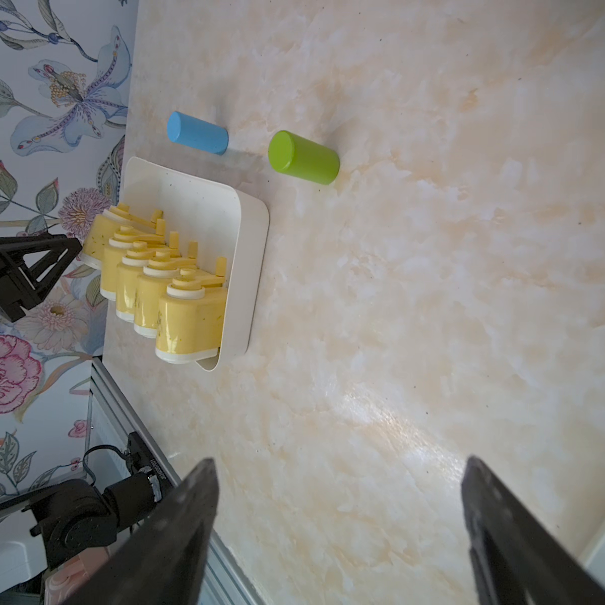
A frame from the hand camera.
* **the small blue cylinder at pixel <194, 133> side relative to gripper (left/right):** Left.
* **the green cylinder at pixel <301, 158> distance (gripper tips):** 22 centimeters.
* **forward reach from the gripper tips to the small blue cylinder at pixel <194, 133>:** 33 centimeters.
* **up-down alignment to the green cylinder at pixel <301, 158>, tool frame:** Up: 6 centimeters.
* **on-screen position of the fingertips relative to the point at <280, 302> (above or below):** Below.
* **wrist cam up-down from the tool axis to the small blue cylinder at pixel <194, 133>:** Up: 7 centimeters.
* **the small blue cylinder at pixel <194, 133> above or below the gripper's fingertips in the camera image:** Above.
